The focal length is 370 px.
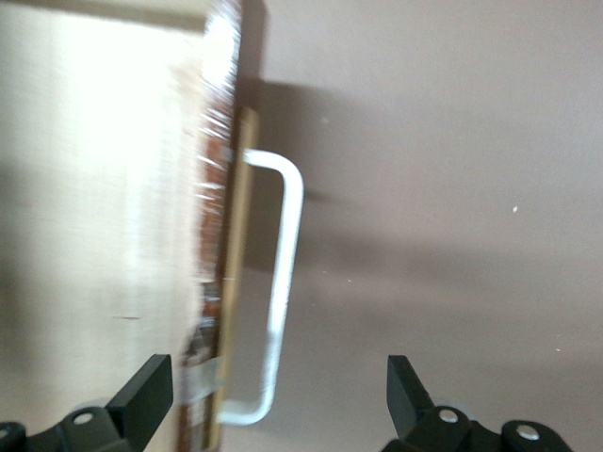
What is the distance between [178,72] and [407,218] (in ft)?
0.738

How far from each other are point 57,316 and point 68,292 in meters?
0.021

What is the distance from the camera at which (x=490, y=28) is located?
0.986 ft

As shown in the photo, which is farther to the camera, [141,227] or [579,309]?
[579,309]

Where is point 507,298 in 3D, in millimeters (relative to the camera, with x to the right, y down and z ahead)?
(193, 65, 344)

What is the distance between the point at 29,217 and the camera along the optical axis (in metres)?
0.237

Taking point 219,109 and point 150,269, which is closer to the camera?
point 219,109

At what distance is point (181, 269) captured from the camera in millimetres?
239

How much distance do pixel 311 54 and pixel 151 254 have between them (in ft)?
0.701

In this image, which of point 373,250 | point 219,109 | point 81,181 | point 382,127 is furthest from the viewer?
point 373,250

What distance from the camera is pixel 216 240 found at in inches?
6.57

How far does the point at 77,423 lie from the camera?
103mm

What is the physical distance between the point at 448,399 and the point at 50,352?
0.357m

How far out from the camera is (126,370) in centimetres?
25.8

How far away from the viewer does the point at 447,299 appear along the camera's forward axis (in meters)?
0.349

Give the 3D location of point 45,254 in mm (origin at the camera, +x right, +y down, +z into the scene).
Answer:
(-173, 16, 243)

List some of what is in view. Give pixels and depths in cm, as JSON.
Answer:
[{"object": "white bent-bar handle", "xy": [280, 302], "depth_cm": 21.3}]

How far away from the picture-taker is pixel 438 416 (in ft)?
0.344
